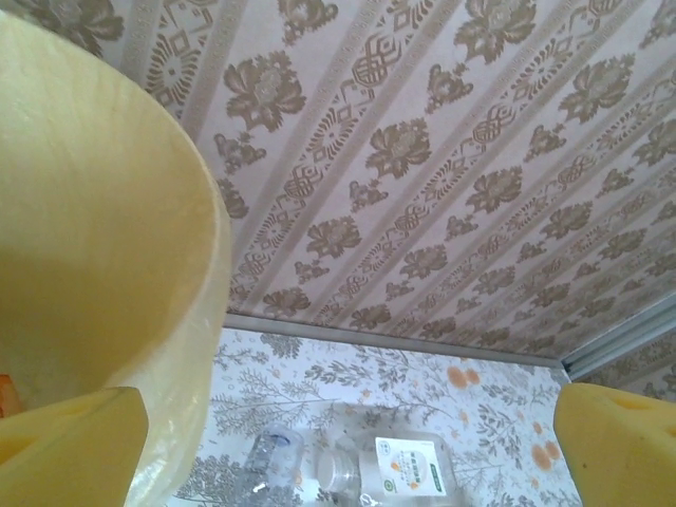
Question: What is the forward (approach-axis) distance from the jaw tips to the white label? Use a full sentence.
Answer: The forward distance from the fingertips along the tool axis to the white label is 9.6 inches.

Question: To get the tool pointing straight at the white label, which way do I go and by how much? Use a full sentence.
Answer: In the plane normal to the approach direction, the tool must move to align with the white label by 2.8 inches to the right and 13.6 inches down.

